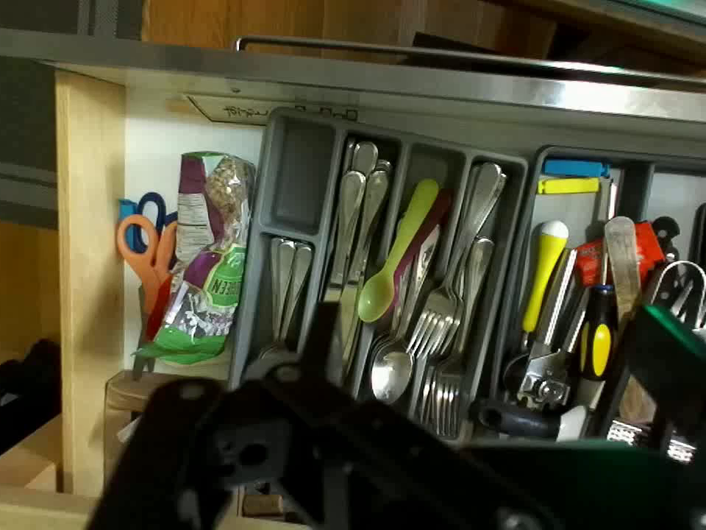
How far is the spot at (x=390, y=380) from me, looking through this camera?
0.558 m.
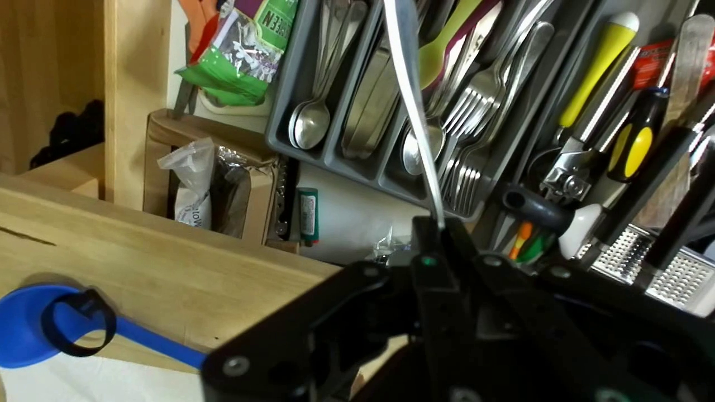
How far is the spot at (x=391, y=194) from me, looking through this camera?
0.465 m.
